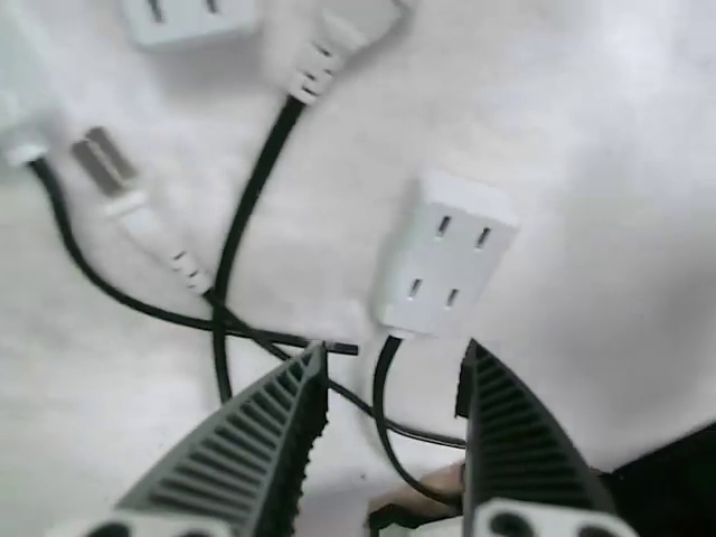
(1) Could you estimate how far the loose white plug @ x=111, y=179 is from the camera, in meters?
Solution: 0.138 m or so.
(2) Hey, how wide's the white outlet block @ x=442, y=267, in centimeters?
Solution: Around 3.4 cm, I'd say.
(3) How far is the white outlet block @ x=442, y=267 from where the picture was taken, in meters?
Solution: Around 0.154 m.
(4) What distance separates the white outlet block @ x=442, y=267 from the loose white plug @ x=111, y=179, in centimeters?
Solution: approx 9.7 cm
